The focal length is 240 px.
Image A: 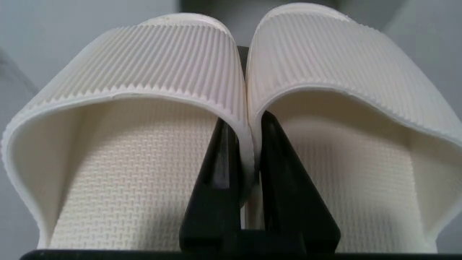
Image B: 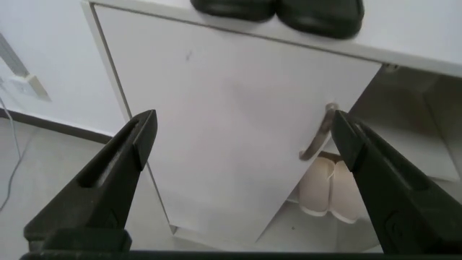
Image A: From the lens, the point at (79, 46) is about 7 inches away.
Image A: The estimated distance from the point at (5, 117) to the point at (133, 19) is 8 inches.
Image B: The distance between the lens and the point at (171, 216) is 26 inches.
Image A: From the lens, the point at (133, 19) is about 6 inches away.
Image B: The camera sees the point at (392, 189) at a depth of 3 inches.
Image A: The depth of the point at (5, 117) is 10 inches.
